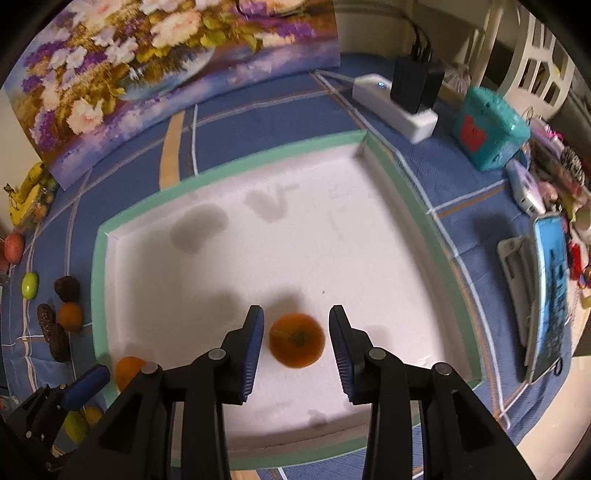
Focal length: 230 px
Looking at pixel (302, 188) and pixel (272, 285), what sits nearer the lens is pixel (272, 285).
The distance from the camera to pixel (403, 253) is 166 mm.
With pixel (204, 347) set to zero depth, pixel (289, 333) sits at -28 mm.
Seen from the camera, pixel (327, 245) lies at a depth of 174 mm.
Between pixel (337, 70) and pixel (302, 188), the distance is 276 mm.
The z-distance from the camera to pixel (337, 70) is 285 mm.
